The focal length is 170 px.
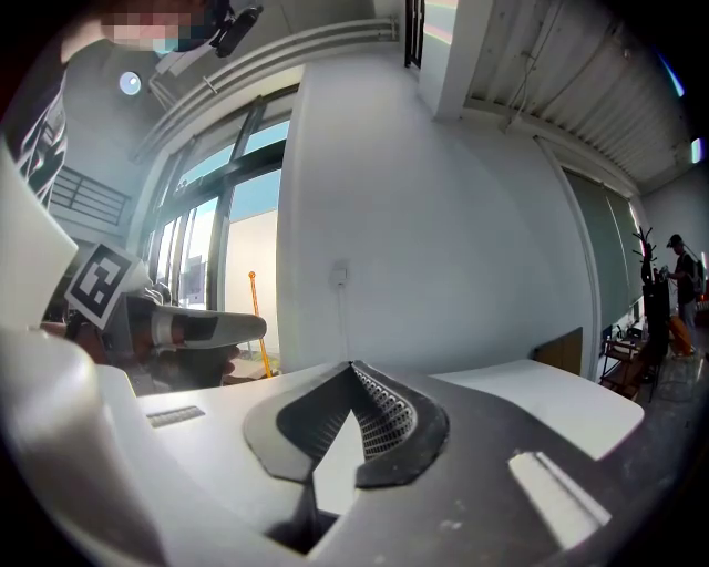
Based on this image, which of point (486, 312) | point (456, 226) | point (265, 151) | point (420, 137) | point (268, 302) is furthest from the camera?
point (265, 151)

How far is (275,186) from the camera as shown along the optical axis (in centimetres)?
140.1

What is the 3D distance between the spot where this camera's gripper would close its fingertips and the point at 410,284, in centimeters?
76.4

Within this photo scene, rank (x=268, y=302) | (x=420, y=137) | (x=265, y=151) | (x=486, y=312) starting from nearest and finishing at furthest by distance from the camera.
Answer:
(x=486, y=312)
(x=420, y=137)
(x=268, y=302)
(x=265, y=151)

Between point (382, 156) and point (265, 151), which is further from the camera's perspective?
point (265, 151)

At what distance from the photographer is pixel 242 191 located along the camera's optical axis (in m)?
1.491

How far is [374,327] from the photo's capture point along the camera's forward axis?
819 mm

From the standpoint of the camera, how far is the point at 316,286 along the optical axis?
88.7 centimetres

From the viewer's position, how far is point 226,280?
135.4 cm

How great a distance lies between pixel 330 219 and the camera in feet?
2.997

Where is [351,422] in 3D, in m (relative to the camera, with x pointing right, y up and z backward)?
(-0.010, -0.387, -0.379)

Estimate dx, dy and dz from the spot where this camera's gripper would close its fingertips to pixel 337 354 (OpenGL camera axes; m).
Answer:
(-0.087, -0.332, -0.726)

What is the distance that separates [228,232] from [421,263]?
177.9cm

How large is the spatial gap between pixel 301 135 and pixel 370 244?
1.080 meters

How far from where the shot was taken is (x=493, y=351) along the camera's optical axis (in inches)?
27.81

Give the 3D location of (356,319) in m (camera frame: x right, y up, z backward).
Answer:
(0.004, -0.194, -0.838)

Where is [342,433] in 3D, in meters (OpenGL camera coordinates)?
(-0.032, -0.387, -0.339)

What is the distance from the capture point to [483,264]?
2.517 feet

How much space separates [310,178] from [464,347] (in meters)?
1.328

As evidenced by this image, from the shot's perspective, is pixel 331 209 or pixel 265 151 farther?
pixel 265 151

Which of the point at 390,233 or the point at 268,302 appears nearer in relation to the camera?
the point at 390,233

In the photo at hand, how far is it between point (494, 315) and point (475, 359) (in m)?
0.254

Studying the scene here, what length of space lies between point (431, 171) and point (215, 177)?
226.9 cm

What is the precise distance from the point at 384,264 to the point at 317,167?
0.783 metres

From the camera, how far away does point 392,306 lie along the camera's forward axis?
0.817 metres

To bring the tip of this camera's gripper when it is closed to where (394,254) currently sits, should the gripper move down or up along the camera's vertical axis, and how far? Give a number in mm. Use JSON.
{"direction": "up", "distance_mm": 193}

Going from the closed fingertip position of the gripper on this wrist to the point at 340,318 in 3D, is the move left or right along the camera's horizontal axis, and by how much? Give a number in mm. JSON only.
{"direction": "left", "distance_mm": 69}
